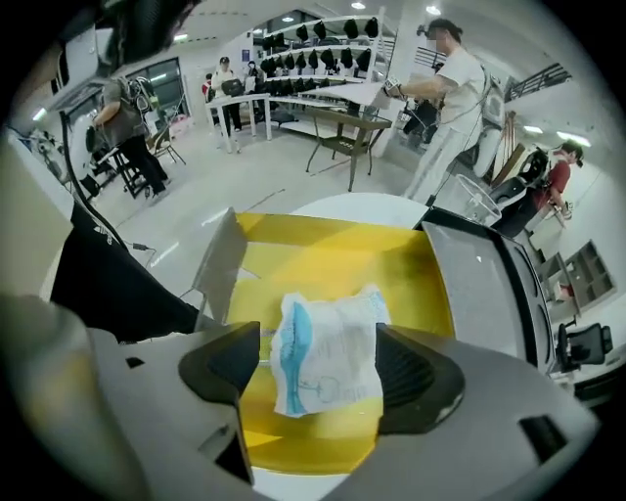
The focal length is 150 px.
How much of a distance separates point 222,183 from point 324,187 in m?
1.04

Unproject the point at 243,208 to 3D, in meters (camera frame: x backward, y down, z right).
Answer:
(-1.116, -0.349, -0.582)

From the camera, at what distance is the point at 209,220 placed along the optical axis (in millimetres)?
1006

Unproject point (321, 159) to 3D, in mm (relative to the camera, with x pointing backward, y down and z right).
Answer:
(-1699, -1177, 90)

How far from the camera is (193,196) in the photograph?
3.764 ft

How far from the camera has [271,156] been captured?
1661 millimetres

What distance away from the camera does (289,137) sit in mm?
2107

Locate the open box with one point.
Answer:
(332,264)

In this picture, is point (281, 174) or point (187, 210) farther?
point (281, 174)

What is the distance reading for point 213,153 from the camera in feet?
5.62

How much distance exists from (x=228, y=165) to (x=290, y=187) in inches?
36.96

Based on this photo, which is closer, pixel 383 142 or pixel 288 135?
pixel 383 142

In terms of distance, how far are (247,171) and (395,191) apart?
5.447ft

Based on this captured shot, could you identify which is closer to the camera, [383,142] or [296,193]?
[296,193]

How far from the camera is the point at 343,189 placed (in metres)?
1.38

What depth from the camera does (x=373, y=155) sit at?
197.6 cm

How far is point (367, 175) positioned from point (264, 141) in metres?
1.70

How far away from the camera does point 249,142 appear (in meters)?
1.94
